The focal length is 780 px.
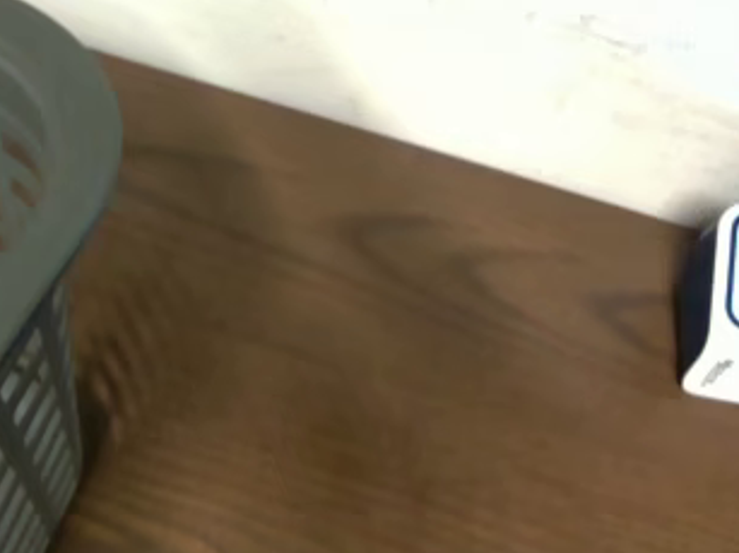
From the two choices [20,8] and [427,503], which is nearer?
[20,8]

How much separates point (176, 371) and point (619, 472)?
298 mm

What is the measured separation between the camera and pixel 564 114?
581 mm

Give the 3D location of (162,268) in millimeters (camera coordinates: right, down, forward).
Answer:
(-139, -5, 547)

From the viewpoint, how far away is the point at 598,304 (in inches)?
22.81

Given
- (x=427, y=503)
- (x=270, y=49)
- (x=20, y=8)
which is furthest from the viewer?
(x=270, y=49)

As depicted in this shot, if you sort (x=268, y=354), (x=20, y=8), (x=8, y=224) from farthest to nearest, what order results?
(x=268, y=354) → (x=8, y=224) → (x=20, y=8)

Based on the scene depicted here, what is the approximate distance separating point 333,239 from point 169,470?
0.202 m

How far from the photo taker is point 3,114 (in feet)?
0.999

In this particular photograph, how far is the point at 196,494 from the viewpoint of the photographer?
1.526 feet

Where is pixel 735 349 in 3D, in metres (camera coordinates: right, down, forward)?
(0.246, 0.049, 0.504)

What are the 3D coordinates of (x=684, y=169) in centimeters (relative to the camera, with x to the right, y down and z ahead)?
(24.4, -8.2, 59.2)

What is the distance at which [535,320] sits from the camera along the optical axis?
564mm

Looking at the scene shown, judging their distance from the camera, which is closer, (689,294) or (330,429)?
(330,429)

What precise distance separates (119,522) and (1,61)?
27.1 cm

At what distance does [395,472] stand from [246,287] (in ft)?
0.539

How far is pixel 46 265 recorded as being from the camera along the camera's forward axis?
0.249 m

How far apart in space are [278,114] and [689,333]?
35.8 centimetres

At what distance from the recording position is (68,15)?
2.077 feet

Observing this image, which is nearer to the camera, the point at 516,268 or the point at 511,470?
the point at 511,470

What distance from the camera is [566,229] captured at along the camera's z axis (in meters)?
0.613

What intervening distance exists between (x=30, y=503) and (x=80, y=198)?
7.25 inches

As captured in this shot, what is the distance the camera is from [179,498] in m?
0.462
